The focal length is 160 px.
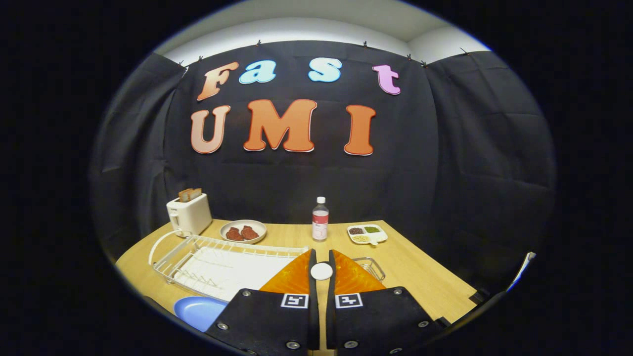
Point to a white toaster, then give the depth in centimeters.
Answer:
(189, 213), 44.8 centimeters

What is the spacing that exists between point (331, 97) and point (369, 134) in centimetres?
29.8

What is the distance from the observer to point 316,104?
28.36 inches

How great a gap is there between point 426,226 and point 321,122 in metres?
0.935

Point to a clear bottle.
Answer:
(320, 218)

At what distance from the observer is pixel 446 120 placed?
2.276ft

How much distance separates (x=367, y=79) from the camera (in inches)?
28.42

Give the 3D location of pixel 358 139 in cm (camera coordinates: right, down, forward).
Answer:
(19.1, -26.0, 77.4)

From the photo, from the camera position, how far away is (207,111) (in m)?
0.655

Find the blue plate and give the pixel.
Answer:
(199, 311)

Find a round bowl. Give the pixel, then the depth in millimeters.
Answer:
(243, 231), 578 millimeters

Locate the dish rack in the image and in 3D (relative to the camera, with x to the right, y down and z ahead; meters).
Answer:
(222, 264), at (-0.287, 0.270, 0.354)

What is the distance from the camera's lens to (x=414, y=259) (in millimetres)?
414

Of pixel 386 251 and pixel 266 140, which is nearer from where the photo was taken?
pixel 386 251

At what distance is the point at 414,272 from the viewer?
1.137 ft

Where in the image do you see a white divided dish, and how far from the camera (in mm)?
(367, 233), 605 mm

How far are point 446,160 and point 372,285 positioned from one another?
1009 mm

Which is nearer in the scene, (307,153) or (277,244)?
(277,244)

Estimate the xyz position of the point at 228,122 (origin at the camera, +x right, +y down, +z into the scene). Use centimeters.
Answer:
(-48.1, -36.9, 68.8)

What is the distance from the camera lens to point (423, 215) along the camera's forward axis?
2.729ft

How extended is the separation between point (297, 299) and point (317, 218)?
0.503 metres

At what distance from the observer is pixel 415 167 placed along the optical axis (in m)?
0.807

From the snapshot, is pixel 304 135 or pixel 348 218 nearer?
pixel 304 135
